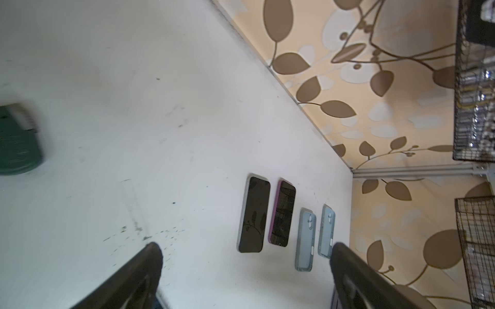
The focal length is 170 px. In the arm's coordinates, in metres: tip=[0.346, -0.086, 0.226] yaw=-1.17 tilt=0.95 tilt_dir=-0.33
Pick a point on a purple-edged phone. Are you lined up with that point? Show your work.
Purple-edged phone: at (286, 190)
Where the gripper would land if it went straight down: (142, 215)
Offset right in the image ≈ 0.328 m
Offset up in the image ≈ 0.030 m
Image right, in the arm's axes = (cos(yaw), sin(yaw)) = (cos(-1.17), sin(-1.17)) = (0.390, -0.921)
Image up, in the arm's axes = (-sin(yaw), cos(yaw)) = (0.921, 0.390)
Move = offset right * image right + offset up * image up = 0.328 * (0.390, -0.921) + 0.030 * (0.921, 0.390) = (0.156, -0.290) m
Target = tip + move = (0.346, -0.086) + (0.156, -0.290) = (0.502, -0.376) m
Length of the move = sqrt(0.156^2 + (-0.290)^2) = 0.329 m
Lined up (within 0.02 m)? 0.329 >= 0.02, so no
